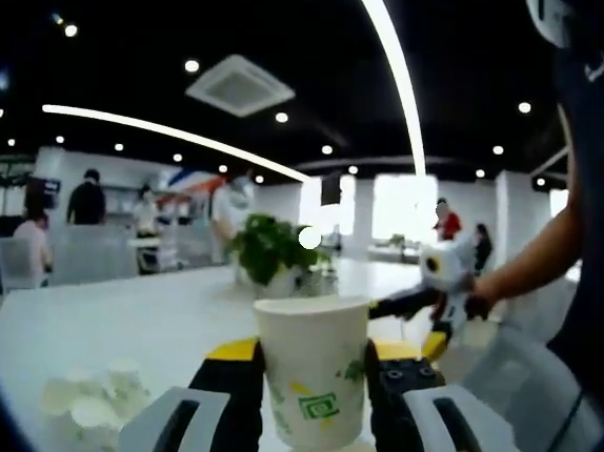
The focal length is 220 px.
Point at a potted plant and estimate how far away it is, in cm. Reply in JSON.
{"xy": [268, 249], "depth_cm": 72.4}
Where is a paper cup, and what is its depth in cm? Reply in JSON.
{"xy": [313, 337], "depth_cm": 8.5}
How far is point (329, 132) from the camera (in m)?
3.671
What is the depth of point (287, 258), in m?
0.770
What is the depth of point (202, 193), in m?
5.093
